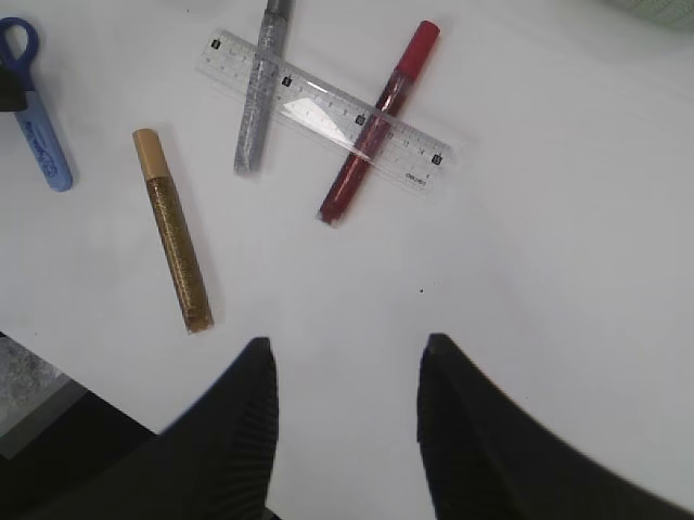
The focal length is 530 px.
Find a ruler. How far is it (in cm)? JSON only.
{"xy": [410, 159], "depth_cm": 30.3}
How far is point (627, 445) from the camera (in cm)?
29.4
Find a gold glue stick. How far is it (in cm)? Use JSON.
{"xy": [184, 268], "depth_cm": 32.4}
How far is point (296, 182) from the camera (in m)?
0.33
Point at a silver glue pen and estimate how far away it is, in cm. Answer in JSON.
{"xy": [273, 29], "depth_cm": 32.0}
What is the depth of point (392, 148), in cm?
30.5
